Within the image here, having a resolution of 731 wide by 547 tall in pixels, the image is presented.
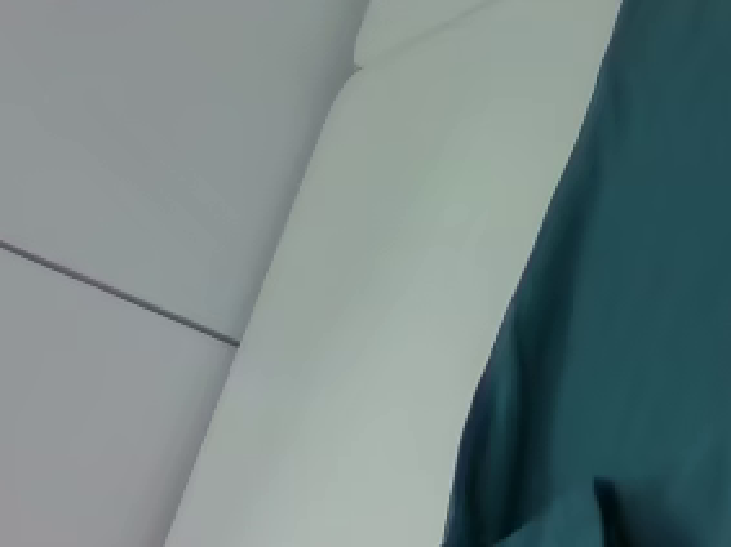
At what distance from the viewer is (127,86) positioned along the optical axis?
3.300 feet

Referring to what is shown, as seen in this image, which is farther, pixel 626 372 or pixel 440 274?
pixel 440 274

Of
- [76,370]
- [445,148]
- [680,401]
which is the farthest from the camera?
[76,370]

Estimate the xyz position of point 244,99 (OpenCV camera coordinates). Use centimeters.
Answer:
(-8.1, -11.6, 103.8)

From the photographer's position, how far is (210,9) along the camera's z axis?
3.388ft

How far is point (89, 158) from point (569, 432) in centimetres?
51.7

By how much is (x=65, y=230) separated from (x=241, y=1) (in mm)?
195

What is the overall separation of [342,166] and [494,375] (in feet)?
1.200

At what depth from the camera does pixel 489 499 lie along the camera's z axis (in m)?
0.579

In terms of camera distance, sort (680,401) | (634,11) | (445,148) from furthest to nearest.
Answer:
(445,148)
(634,11)
(680,401)

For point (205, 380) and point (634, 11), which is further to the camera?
point (205, 380)

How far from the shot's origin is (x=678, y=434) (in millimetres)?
497

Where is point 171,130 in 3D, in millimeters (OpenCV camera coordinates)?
(-125, -93, 1016)

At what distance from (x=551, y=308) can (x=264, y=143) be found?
0.471 meters

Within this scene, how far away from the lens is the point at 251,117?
3.411ft

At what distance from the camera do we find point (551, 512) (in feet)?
1.761

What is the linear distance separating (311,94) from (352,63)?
0.038 m

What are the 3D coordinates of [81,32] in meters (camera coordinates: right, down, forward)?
(-0.179, -0.153, 0.995)

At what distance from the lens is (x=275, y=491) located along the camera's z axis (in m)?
0.831

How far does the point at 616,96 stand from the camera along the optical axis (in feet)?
2.055

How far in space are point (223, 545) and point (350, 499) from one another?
16.2 cm

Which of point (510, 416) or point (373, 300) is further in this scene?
point (373, 300)

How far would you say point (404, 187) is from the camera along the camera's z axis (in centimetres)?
83.6
